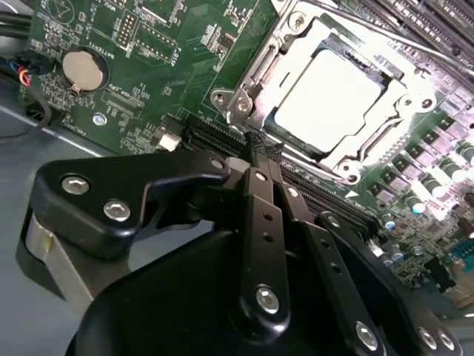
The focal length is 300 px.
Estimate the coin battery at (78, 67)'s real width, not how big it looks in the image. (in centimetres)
2.3 centimetres
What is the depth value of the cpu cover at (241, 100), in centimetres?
15.0 centimetres
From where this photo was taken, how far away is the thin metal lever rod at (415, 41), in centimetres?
13.6 centimetres
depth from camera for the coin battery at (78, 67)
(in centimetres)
14.5 centimetres
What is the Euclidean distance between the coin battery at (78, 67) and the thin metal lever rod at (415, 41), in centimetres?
16.3 centimetres
